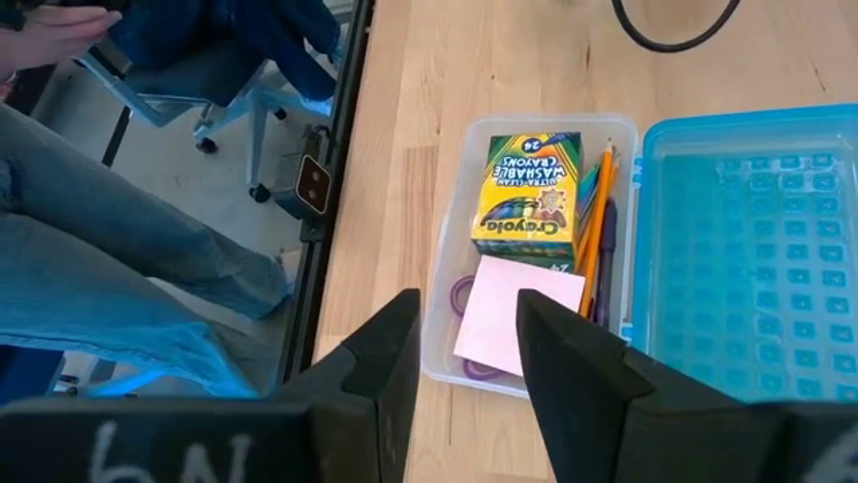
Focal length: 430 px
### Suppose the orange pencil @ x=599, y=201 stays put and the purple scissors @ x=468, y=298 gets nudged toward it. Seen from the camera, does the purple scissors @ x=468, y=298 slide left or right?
right

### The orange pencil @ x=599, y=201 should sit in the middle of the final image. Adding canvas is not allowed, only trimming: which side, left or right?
left

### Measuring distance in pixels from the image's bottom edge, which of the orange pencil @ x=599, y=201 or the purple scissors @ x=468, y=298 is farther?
the orange pencil

